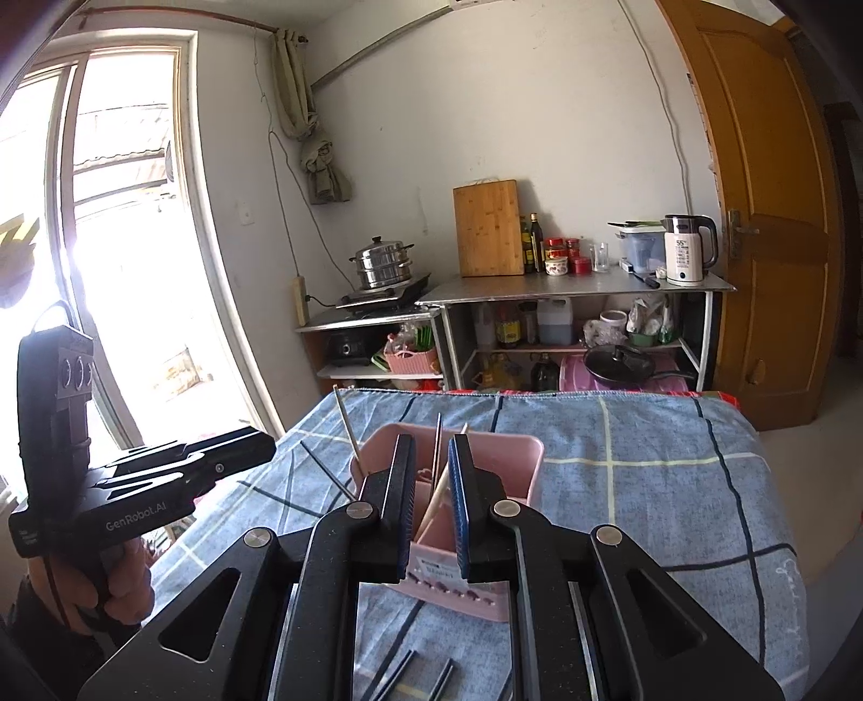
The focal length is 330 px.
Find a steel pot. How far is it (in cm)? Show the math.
Pixel: (382, 263)
Edge pixels: (356, 267), (408, 254)
Size in pixels = √((408 − 356)² + (267 − 254)²) = 54 px
Actual size ≈ 23.4 cm
Depth = focal length × actual size / size in pixels = 330 × 23.4 / 54 = 143.0 cm
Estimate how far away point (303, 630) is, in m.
0.041
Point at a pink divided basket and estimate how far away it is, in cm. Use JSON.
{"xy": [432, 580], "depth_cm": 23.1}
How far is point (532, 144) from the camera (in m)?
1.205
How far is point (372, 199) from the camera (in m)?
1.591
